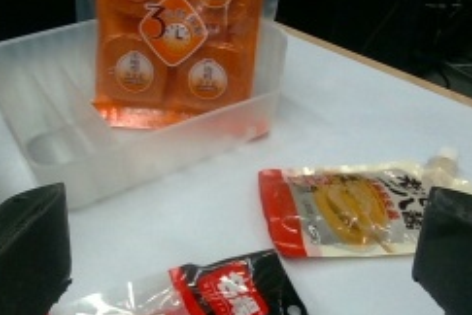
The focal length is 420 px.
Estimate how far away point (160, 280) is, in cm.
26.9
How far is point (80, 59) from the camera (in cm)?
39.5
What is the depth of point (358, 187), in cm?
31.5
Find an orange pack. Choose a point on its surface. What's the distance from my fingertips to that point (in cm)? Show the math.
Where the fingertips would meet: at (232, 212), depth ≈ 11.2 cm
Orange pack: at (177, 2), depth ≈ 36.1 cm
Forward = object depth − fingertip depth = 36.1 − 11.2 = 24.9 cm
Right of the fingertips ≈ -2.7 cm
Down from the fingertips ≈ -16.5 cm
Distance = √(forward² + right² + down²) = √(24.9² + (-2.7)² + (-16.5)²) = 30.0 cm
